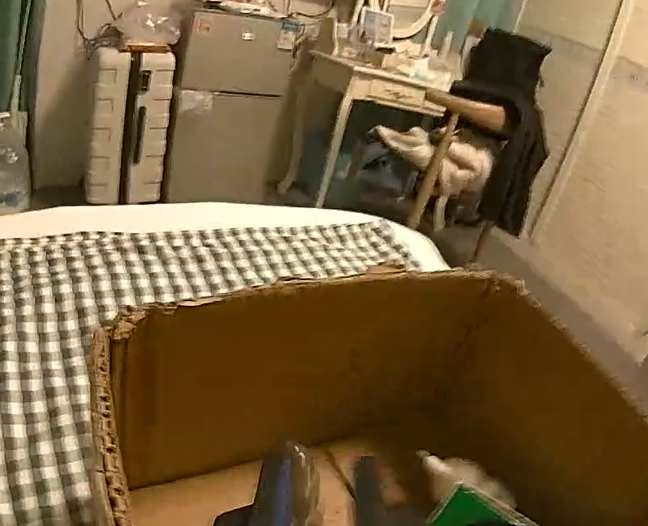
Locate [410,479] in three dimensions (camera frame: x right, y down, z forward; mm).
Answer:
(64, 155, 328)

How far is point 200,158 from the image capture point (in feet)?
5.788

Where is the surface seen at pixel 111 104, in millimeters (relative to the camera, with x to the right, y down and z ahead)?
(-694, -552, 1484)

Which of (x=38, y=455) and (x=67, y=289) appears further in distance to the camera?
(x=67, y=289)

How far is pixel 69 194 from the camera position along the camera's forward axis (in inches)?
71.32

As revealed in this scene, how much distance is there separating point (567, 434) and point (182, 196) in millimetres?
1745

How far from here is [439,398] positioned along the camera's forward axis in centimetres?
37.1

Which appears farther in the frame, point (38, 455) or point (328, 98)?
point (328, 98)

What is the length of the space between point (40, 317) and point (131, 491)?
187mm

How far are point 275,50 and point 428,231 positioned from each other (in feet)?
3.666

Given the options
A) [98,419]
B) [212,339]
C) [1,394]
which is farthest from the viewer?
[1,394]

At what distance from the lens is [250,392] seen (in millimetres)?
270

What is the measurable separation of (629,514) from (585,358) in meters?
0.103

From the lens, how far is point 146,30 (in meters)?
1.484

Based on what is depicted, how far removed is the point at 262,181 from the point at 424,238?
137.4 centimetres

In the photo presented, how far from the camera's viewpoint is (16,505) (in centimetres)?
23.7

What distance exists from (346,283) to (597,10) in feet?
8.027

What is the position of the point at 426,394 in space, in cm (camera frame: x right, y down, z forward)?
(7.9, 9.9, 36.3)

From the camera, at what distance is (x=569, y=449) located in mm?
274

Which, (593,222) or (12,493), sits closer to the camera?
(12,493)

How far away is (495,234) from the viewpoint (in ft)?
8.141

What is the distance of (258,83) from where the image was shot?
172.6cm

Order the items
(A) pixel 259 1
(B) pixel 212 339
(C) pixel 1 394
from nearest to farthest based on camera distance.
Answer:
(B) pixel 212 339, (C) pixel 1 394, (A) pixel 259 1
